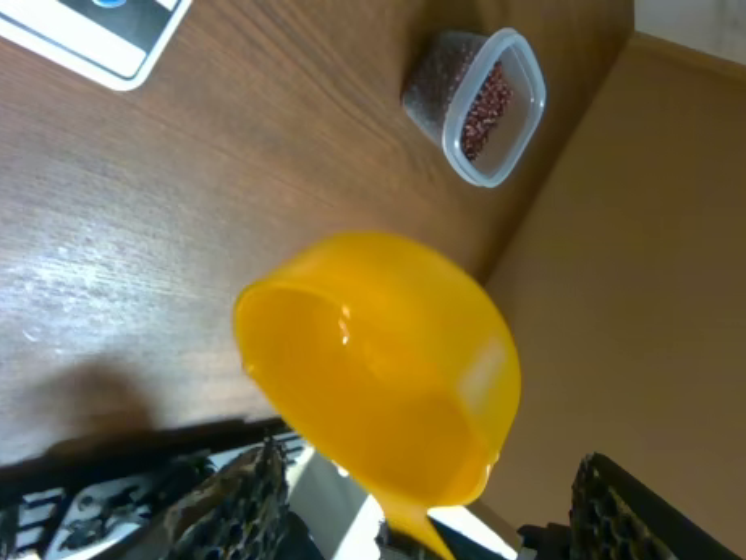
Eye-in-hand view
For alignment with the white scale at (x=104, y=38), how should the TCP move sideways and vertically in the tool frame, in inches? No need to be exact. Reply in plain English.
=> 6 in left and 3 in up, then it's aligned.
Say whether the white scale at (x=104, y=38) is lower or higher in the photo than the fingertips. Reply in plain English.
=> The white scale at (x=104, y=38) is higher in the photo.
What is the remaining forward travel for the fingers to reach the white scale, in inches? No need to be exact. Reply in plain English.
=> The white scale: 8 in.
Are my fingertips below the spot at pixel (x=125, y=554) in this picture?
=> No.
